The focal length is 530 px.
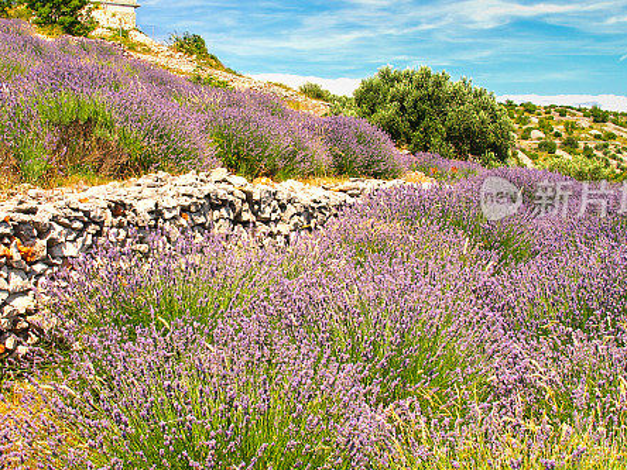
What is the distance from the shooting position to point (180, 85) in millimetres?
9145

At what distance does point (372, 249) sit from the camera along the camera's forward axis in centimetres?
478

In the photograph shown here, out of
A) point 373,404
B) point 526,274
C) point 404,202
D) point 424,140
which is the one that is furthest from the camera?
point 424,140

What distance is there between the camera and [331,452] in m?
2.11

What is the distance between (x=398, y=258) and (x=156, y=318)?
2.05m

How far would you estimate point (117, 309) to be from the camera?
3039 mm

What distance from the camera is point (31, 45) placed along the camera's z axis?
9020mm

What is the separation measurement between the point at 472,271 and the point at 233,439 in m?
2.73

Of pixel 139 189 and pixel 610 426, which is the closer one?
pixel 610 426

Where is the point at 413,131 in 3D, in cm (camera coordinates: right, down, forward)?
(232, -253, 1333)

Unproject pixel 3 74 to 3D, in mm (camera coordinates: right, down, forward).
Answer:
(-3970, -2063, 6209)

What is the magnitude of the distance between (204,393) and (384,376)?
3.64ft

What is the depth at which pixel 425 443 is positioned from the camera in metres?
2.36

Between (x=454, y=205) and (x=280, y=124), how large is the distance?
2.97 m

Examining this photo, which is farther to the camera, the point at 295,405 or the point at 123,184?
the point at 123,184

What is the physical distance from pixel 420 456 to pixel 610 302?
7.14ft

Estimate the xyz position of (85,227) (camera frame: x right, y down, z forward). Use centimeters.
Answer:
(-163, -5, 361)

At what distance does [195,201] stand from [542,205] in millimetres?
5123

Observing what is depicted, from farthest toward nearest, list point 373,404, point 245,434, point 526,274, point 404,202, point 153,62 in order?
point 153,62
point 404,202
point 526,274
point 373,404
point 245,434

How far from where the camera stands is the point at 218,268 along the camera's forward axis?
3.36 metres

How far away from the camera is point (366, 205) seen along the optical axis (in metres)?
5.78

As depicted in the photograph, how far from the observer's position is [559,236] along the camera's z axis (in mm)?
5362

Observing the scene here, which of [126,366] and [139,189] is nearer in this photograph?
[126,366]
